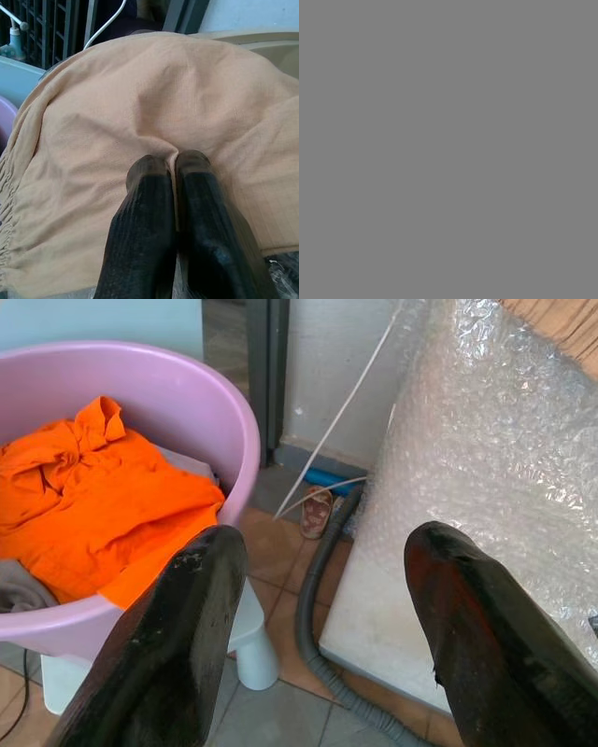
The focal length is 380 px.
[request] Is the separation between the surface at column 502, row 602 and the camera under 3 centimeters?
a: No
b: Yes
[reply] a
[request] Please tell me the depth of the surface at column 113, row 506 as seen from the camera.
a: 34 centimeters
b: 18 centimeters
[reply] a
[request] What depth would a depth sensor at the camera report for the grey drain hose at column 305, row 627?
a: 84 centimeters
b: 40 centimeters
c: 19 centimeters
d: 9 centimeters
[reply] a
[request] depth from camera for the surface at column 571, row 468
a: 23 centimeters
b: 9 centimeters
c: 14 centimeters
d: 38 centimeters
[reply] a
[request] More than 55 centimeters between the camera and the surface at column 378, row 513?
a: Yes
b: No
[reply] b
